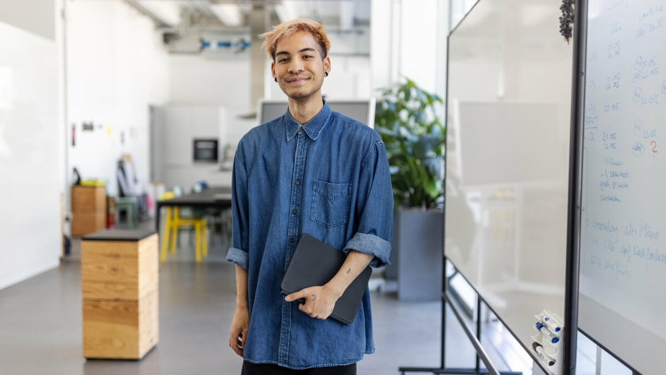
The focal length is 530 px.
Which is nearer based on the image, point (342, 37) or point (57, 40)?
point (57, 40)

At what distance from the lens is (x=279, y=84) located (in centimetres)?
133

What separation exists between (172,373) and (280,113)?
99.1 inches

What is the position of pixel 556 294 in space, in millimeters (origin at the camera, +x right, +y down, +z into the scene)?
(547, 260, 1298)

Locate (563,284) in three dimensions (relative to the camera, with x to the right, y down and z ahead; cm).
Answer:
(54, 23, 125)

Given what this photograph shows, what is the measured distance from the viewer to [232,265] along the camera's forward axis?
604 centimetres

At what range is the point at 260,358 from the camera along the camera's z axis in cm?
131

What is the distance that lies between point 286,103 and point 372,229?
11.5 feet

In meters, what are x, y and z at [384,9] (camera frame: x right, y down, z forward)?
(0.59, -2.03, 6.08)

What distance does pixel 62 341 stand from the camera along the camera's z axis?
11.5 ft

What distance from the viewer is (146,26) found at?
435 inches

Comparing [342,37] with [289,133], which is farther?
[342,37]

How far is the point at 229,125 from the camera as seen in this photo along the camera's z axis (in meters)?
12.2

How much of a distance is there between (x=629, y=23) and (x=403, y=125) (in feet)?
12.6

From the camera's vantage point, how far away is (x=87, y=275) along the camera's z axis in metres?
3.15

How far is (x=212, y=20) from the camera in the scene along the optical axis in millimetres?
12336

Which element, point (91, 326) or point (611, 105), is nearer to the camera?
point (611, 105)

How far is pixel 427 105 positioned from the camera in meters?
5.09

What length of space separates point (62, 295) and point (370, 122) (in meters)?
3.08

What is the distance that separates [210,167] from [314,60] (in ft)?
35.3

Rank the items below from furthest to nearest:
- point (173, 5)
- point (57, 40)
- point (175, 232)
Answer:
1. point (173, 5)
2. point (175, 232)
3. point (57, 40)

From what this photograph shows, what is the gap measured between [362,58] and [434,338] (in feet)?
33.4

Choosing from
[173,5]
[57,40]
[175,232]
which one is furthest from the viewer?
[173,5]
